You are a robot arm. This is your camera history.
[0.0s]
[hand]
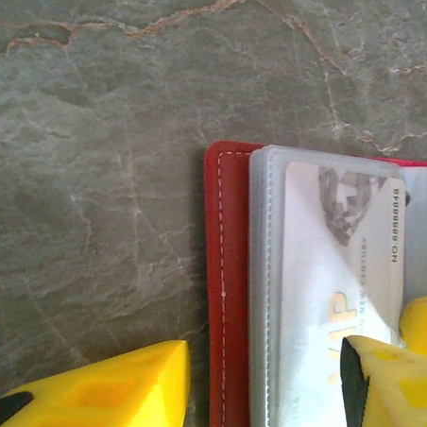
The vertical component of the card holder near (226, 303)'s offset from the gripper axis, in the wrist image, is 0.008 m up.
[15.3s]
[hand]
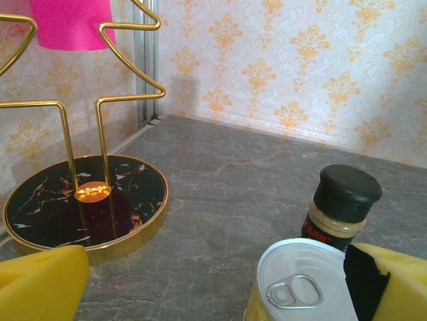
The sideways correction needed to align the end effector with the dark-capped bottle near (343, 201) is 0.086 m to the right.
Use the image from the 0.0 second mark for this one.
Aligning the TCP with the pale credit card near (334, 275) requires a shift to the right.
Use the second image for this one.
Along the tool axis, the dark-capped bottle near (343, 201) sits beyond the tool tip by 0.077 m.
